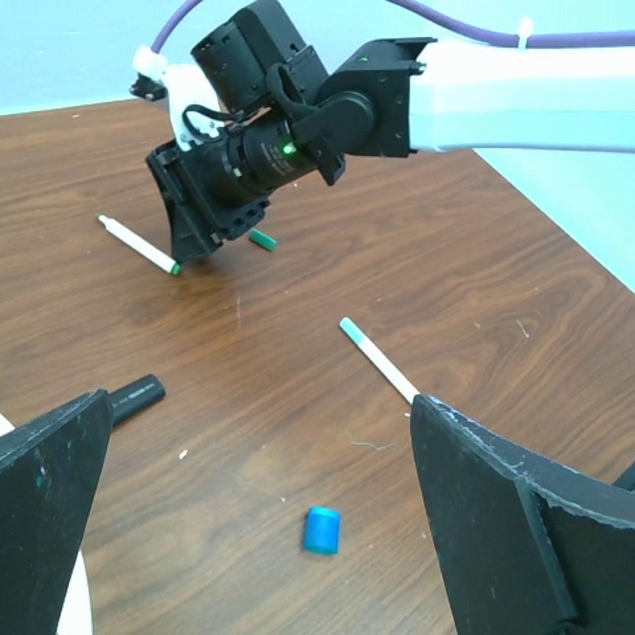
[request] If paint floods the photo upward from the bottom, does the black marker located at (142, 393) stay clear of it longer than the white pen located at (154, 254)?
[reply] No
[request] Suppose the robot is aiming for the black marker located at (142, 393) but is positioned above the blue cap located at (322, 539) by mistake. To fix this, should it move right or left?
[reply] Left
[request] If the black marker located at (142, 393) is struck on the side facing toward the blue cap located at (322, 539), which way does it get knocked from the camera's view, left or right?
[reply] Left
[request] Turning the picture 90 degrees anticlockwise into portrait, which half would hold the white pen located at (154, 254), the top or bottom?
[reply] Bottom
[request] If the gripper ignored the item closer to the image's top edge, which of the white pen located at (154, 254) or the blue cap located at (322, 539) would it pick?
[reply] The blue cap
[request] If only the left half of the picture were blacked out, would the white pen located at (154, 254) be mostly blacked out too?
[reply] Yes
